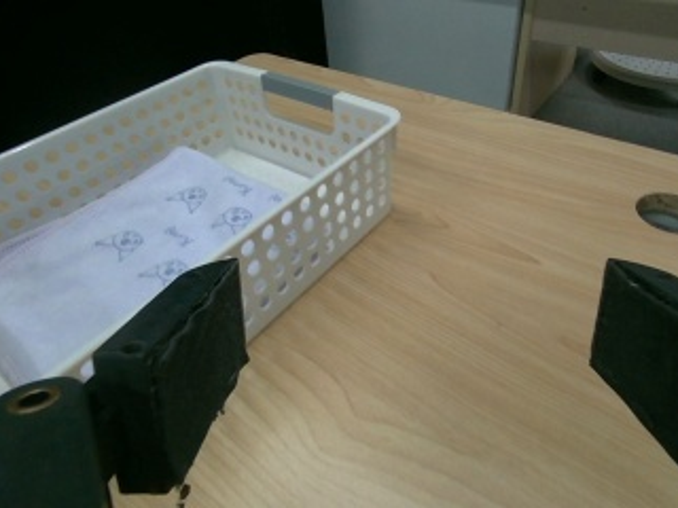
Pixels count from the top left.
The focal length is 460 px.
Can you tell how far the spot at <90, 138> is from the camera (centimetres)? 36.2 centimetres
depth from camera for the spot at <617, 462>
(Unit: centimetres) 20.8 centimetres
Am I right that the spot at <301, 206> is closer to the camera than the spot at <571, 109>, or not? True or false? true
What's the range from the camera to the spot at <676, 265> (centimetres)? 28.7 centimetres
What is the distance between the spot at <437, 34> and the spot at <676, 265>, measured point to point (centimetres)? 127.8 centimetres
